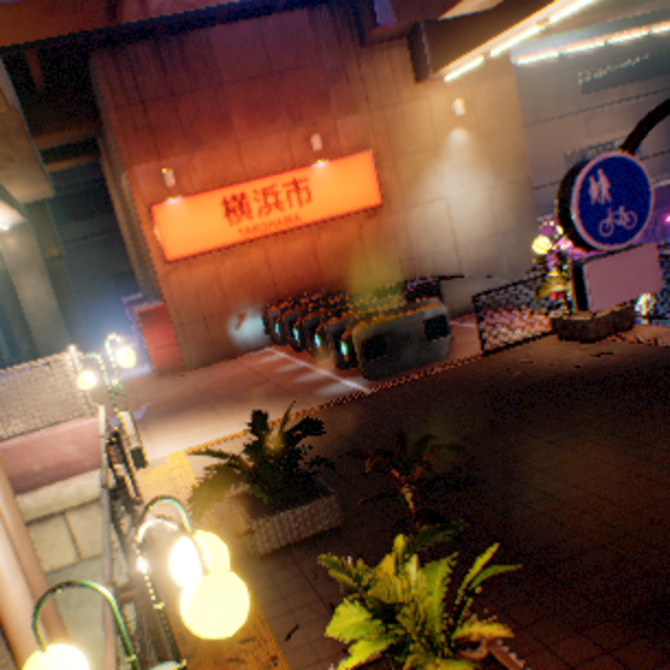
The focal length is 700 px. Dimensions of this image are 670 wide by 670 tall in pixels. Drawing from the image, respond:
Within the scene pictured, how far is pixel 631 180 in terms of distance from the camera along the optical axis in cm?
428

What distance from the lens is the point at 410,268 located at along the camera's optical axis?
73.3 ft

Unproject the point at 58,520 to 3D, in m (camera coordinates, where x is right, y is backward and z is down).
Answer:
(-4.84, -11.66, 3.24)

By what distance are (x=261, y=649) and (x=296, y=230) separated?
1647cm

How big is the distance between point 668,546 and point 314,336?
1170cm

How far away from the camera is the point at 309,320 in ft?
55.2

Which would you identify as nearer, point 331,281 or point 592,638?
point 592,638

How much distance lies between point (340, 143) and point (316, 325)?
22.8ft

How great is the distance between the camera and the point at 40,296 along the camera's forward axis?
31159 mm

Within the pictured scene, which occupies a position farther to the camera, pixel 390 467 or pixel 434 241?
pixel 434 241

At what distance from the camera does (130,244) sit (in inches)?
1096

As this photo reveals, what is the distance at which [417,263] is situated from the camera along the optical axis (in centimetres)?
2239

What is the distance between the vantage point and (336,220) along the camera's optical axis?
844 inches

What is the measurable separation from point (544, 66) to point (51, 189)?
37395 millimetres

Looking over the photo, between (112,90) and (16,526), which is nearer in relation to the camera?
(16,526)

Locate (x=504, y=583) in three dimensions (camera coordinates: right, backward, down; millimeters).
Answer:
(1419, -5804, 2110)

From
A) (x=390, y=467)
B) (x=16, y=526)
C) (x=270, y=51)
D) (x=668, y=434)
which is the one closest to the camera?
(x=16, y=526)

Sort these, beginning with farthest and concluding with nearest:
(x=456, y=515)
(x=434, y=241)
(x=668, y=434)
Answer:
(x=434, y=241) → (x=668, y=434) → (x=456, y=515)

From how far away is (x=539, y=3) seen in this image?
52.5ft

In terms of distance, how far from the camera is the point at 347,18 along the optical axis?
2108 cm

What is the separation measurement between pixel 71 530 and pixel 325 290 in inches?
458

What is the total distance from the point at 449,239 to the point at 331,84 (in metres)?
5.85

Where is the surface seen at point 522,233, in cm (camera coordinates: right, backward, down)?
(597, -2350, -316)
